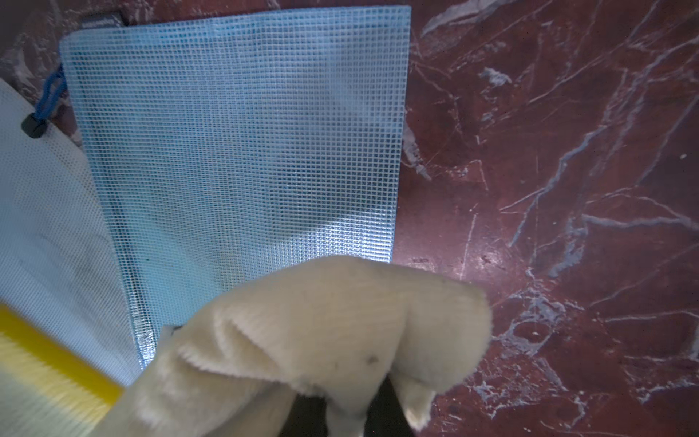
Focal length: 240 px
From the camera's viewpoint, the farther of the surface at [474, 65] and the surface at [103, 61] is the surface at [103, 61].
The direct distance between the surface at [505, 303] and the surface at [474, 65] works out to 14.1 centimetres.
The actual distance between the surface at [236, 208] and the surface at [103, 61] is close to 13.4 centimetres.
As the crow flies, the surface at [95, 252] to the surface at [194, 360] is 24.0 centimetres.
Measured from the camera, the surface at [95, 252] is 23.3 centimetres away.
